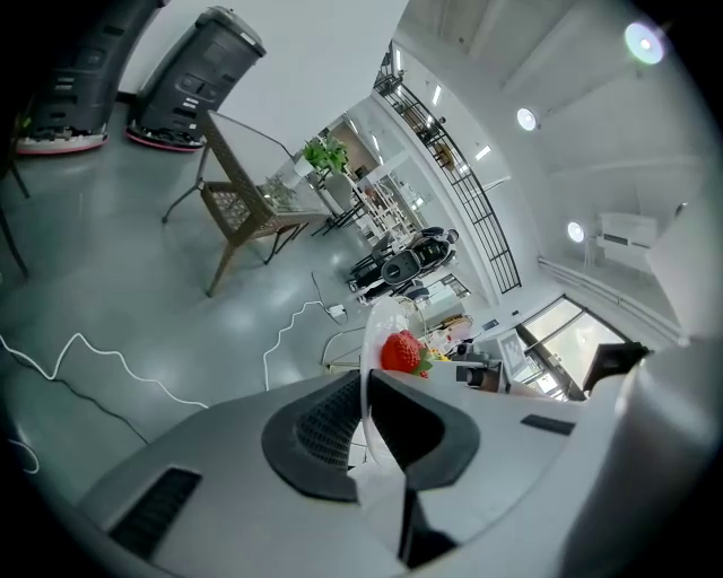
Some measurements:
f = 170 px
Q1. Identify the one closer to the camera: the strawberry or the spot at pixel <296, 193>. Write 'unknown' for anything that's not in the picture.
A1. The strawberry

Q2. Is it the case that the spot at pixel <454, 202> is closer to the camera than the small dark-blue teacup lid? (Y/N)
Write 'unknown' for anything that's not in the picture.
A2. unknown

Q3. How much is the distance from the spot at pixel <461, 195> to the spot at pixel <379, 381>?
A3. Approx. 5.68m

